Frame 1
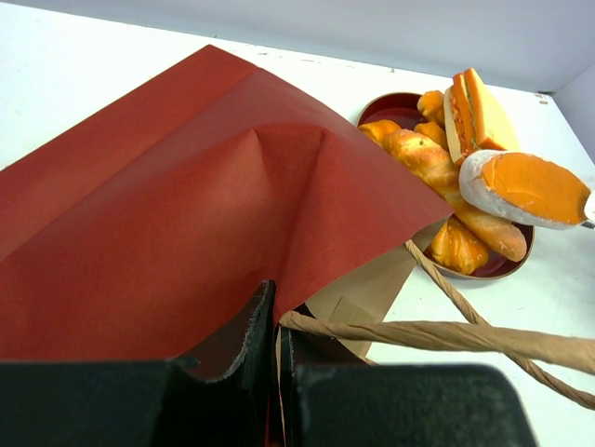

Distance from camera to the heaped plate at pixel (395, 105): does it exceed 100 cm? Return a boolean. false
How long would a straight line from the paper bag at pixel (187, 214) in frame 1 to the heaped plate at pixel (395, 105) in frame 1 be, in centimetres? approx. 45.6 cm
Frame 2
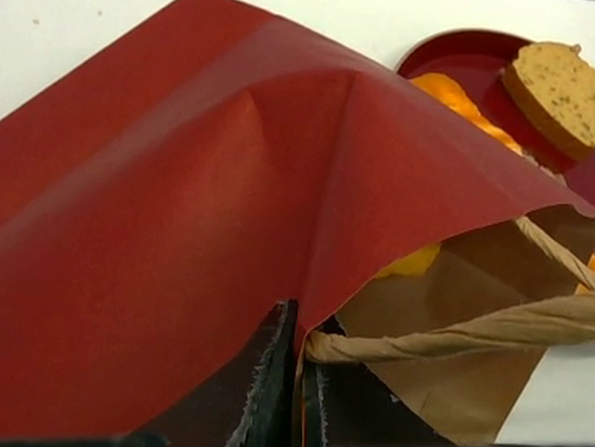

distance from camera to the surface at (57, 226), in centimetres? approx. 26.8 cm
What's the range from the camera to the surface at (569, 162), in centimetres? approx. 55.0 cm
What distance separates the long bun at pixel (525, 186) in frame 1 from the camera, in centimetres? approx. 37.2 cm
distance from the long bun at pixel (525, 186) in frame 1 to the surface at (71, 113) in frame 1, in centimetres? approx. 47.4 cm
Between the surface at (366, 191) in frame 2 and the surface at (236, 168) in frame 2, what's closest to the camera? the surface at (366, 191) in frame 2
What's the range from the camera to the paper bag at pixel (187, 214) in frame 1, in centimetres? approx. 17.1 cm
